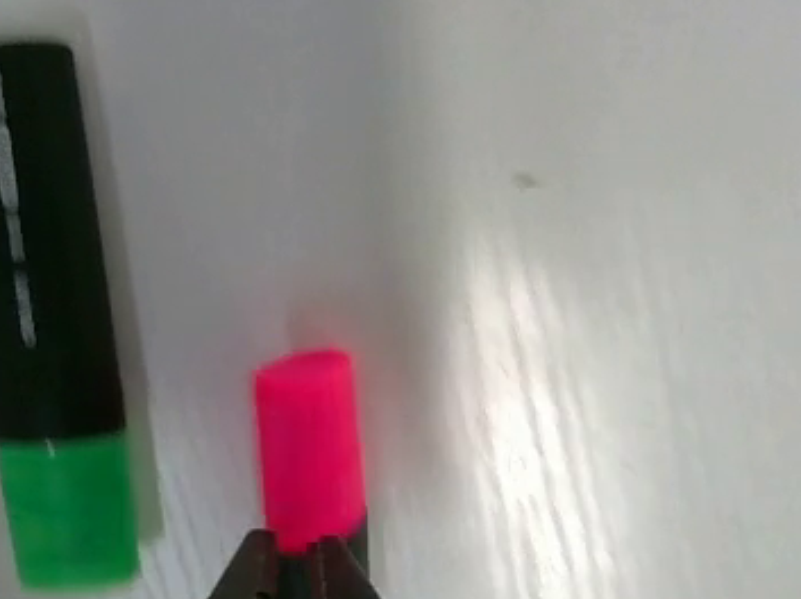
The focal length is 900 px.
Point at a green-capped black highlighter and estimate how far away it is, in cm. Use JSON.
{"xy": [17, 128], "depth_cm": 15.8}
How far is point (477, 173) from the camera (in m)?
0.166
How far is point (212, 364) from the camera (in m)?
0.181
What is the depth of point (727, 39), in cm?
15.7
